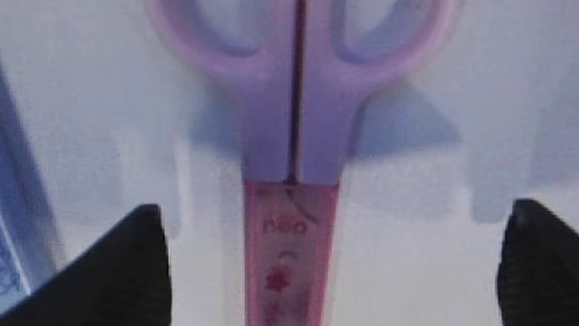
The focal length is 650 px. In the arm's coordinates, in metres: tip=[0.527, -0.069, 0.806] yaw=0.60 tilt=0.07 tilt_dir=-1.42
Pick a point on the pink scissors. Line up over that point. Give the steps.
Pink scissors: pixel (297, 190)
Where the gripper would land: (332, 204)
Gap right in the image ≈ -0.007 m
Gap up in the image ≈ 0.004 m
Image right, in the arm's axes = (cos(yaw), sin(yaw)) = (cos(0.60), sin(0.60)) = (0.825, 0.565)
Image up, in the arm's axes = (-sin(yaw), cos(yaw)) = (-0.565, 0.825)
Move = gap right * image right + gap up * image up = -0.007 * (0.825, 0.565) + 0.004 * (-0.565, 0.825) = (-0.008, -0.001) m
Goal = tip + move = (0.527, -0.069) + (-0.008, -0.001) = (0.519, -0.070) m
Distance to move = sqrt((-0.008)^2 + (-0.001)^2) = 0.008 m
Lined up already (within 0.02 m)? 0.008 < 0.02, so yes
